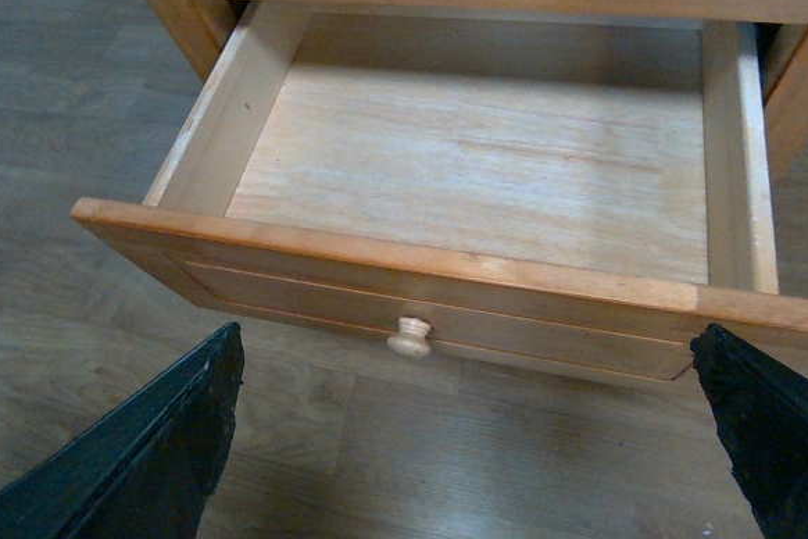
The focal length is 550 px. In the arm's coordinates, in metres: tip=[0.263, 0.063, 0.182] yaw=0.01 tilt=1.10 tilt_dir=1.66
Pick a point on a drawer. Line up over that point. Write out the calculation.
Drawer: at (457, 264)
Spot straight below the gripper: (503, 524)
Gap right in the image ≈ -0.008 m
Gap up in the image ≈ 0.078 m
Image right, in the arm's axes = (cos(yaw), sin(yaw)) = (cos(0.01), sin(0.01)) = (1.000, 0.010)
Image up, in the arm's axes = (-sin(yaw), cos(yaw)) = (-0.010, 1.000)
Move = gap right × image right + gap up × image up = -0.008 × (1.000, 0.010) + 0.078 × (-0.010, 1.000) = (-0.009, 0.078) m
Goal = tip + move = (0.263, 0.063) + (-0.009, 0.078) = (0.254, 0.141) m
Distance to move = √((-0.009)² + 0.078²) = 0.079 m
Lined up already (within 0.02 m)? 0.079 ≥ 0.02, so no
